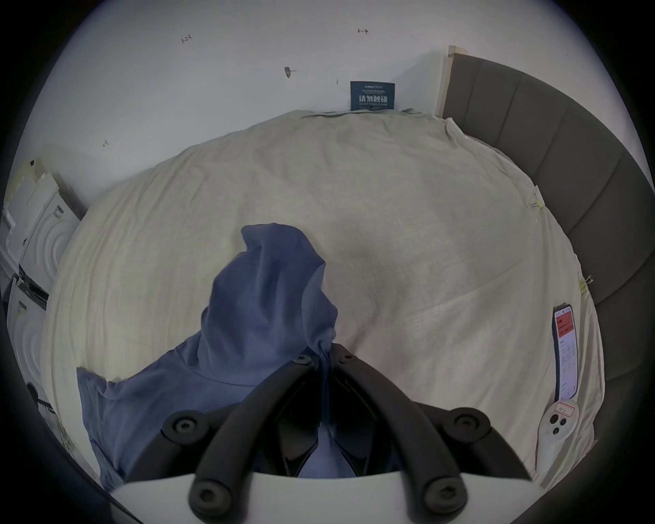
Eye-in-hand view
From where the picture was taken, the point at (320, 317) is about 11 cm away.
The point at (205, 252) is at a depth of 25 cm.
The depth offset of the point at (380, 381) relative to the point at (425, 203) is -19 cm.
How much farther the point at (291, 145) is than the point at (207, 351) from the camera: 23 cm.
